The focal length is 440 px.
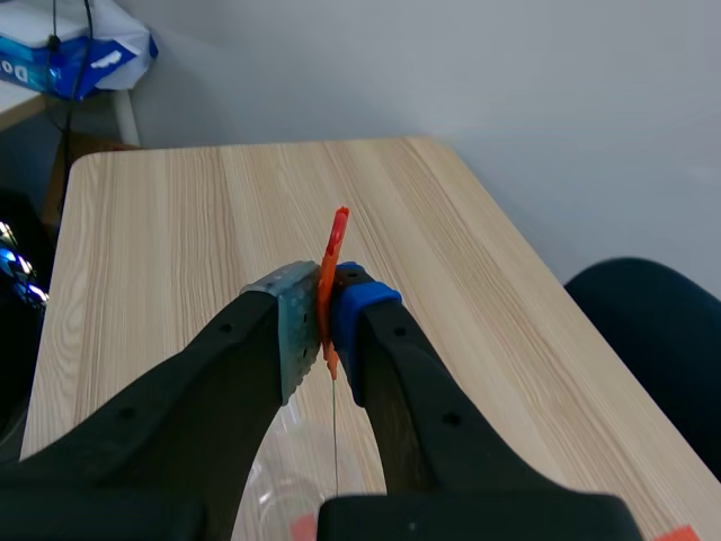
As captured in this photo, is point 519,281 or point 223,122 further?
point 223,122

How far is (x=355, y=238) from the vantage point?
586mm

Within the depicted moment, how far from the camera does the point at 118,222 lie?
54.5cm

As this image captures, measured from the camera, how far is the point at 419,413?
0.067 m

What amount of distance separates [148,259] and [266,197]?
0.179m

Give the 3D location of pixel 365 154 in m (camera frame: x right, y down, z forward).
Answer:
(-0.003, -0.185, 0.724)

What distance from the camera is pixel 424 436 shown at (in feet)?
0.204

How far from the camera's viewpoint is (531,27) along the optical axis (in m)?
0.645

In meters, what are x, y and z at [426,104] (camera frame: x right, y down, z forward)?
(0.102, -0.282, 0.758)

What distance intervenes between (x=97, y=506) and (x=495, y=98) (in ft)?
2.565

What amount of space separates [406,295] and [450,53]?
418mm

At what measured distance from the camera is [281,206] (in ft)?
1.992

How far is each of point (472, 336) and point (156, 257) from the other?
14.91 inches

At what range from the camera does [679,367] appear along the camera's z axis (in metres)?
0.490

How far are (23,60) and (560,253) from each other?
0.992m

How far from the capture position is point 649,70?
2.095 ft

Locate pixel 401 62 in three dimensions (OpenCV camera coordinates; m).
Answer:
(0.057, -0.338, 0.723)

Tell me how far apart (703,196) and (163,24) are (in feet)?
3.194

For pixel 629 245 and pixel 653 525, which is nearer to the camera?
pixel 653 525

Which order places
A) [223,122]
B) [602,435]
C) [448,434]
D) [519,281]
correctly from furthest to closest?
[223,122] > [519,281] > [602,435] > [448,434]

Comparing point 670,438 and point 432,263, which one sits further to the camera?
point 432,263

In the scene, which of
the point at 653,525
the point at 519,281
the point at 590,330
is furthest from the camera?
the point at 519,281

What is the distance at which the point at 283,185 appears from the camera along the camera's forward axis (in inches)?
25.17
